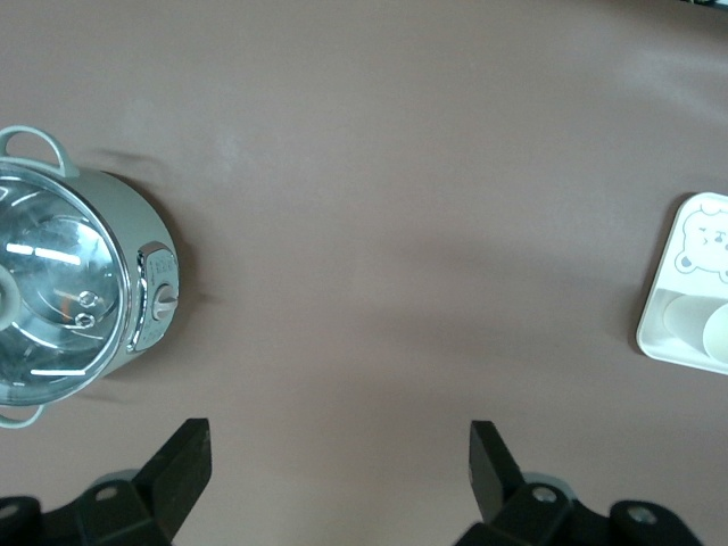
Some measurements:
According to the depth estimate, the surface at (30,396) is 44.7 cm from the camera.
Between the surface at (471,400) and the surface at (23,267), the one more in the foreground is the surface at (23,267).
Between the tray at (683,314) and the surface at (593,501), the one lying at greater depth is the surface at (593,501).
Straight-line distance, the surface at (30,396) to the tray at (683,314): 74.5 cm.
